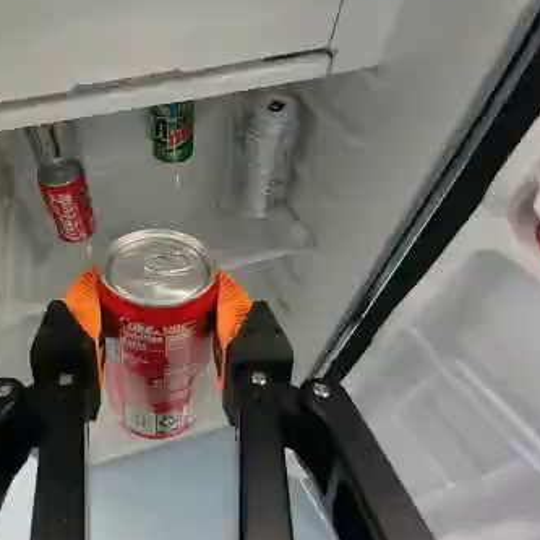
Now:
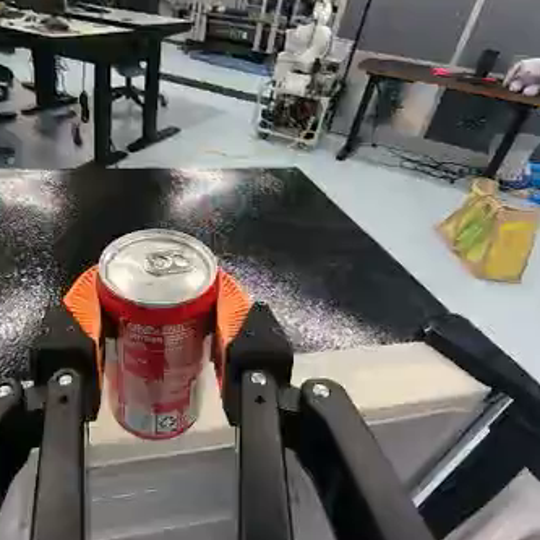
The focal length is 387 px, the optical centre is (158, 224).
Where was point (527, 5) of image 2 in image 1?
out of view
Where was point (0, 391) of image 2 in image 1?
on the gripper
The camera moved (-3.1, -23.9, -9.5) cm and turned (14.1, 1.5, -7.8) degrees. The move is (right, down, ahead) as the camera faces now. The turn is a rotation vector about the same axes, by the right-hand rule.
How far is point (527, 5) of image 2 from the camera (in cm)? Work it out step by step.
Same point in image 1: out of view, so can't triangulate
Estimated depth: about 239.3 cm
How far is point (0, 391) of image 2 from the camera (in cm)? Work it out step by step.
Same point in image 1: it moves with the camera, so can't triangulate
Estimated depth: about 12.4 cm
